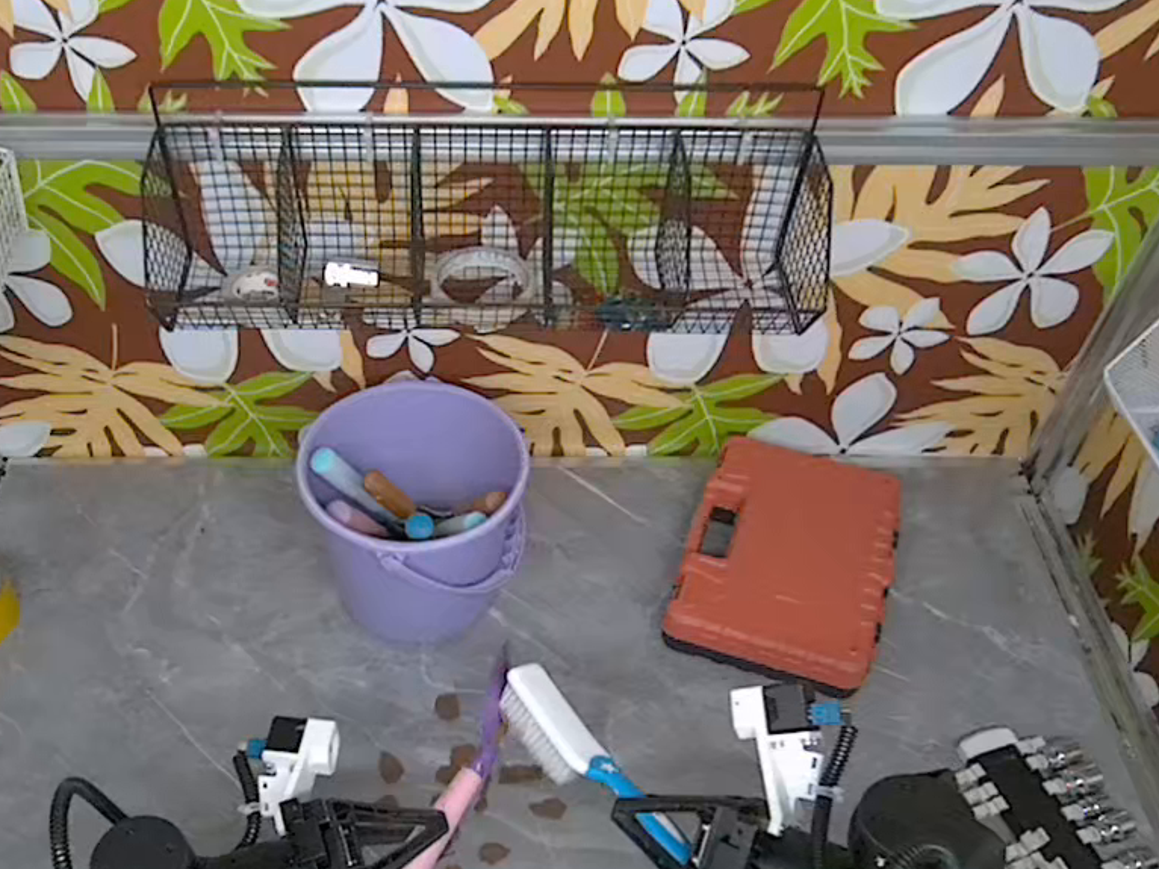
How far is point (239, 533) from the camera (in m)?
1.176
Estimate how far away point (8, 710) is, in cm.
102.8
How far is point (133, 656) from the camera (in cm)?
107.4
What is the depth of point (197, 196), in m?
0.997
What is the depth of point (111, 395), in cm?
119.4
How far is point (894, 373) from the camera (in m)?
1.172
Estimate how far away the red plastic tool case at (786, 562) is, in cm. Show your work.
Edges: (682, 536), (891, 589)
Real size ≈ 20.5 cm
Size in pixels = √((891 - 682)² + (589 - 536)²) = 216 px
Focal length ≈ 1110 px
Depth = focal length · real size / size in pixels = 1110 · 20.5 / 216 = 105.3 cm
